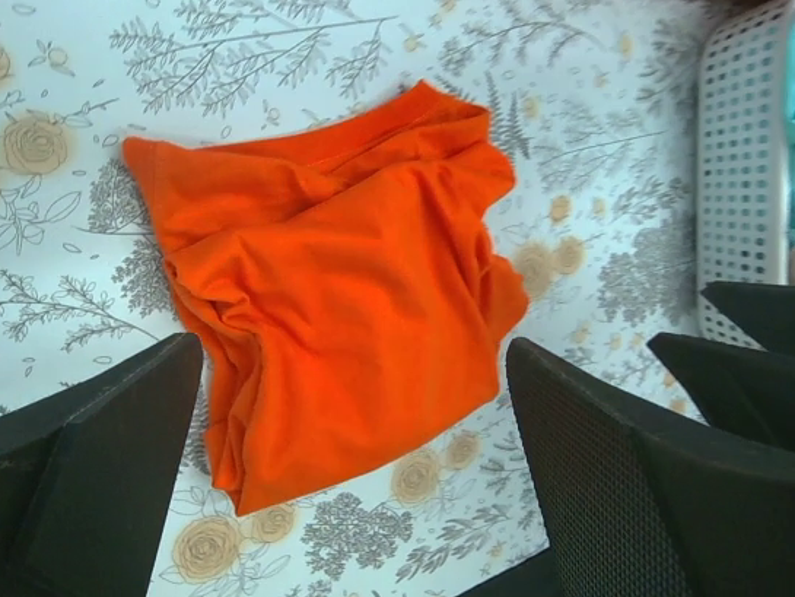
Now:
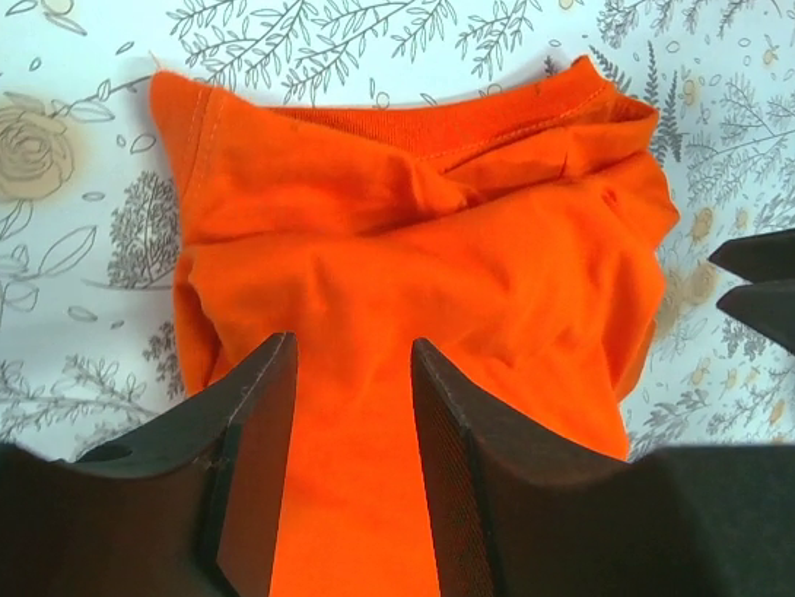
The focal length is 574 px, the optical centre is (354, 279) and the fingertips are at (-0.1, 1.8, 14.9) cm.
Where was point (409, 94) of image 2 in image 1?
[293, 110]
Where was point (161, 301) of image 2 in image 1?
[123, 243]
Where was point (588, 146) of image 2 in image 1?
[433, 141]
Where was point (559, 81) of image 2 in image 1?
[405, 98]
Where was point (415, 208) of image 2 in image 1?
[306, 197]
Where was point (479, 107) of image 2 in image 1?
[348, 125]
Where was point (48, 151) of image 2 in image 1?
[51, 144]
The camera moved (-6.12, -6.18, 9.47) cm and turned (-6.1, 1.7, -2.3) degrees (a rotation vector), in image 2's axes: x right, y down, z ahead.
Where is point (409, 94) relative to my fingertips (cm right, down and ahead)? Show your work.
Match in image 1: (293, 110)
Lens distortion: small
With the camera's turn undone = (293, 110) rotated by (6.1, -1.7, 2.3) degrees = (281, 38)
Shift in x = 281 − 409 = -128 px
Pixels from centre = 281 − 354 = -73 px
Depth = (focal length × move right − pixels from centre × move ahead) ÷ shift = (574 × (-6.12) − (-73) × 9.47) ÷ (-128) = (-3512.88 − (-691.31)) ÷ (-128) = -2821.57 ÷ (-128) = 22.0 cm
Right of the camera = (x − centre x) × depth ÷ focal length = (409 − 354) × 22.0 ÷ 574 = 2.1 cm
Down from the camera = (y − centre y) × depth ÷ focal length = (94 − 279) × 22.0 ÷ 574 = -7.1 cm
From the fingertips = (right, down, depth) − fingertips = (2.1, -7.1, 22.0) − (-0.1, 1.8, 14.9) = (2.2, -8.9, 7.1) cm
Would closing now pinch that exact spot? no
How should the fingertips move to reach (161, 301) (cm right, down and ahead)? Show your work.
Match in image 1: (123, 243)
Lens distortion: small
With the camera's turn undone = (123, 243) rotated by (6.1, -1.7, 2.3) degrees = (103, 170)
Shift in y = 170 − 301 = -131 px
Pixels from centre = 170 − 279 = -109 px
Depth = (focal length × move down − pixels from centre × move ahead) ÷ shift = (574 × (-6.18) − (-109) × 9.47) ÷ (-131) = (-3547.32 − (-1032.23)) ÷ (-131) = -2515.09 ÷ (-131) = 19.2 cm
Right of the camera = (x − centre x) × depth ÷ focal length = (161 − 354) × 19.2 ÷ 574 = -6.5 cm
Down from the camera = (y − centre y) × depth ÷ focal length = (301 − 279) × 19.2 ÷ 574 = 0.7 cm
From the fingertips = (right, down, depth) − fingertips = (-6.5, 0.7, 19.2) − (-0.1, 1.8, 14.9) = (-6.4, -1.1, 4.3) cm
Would closing now pinch that exact spot? no
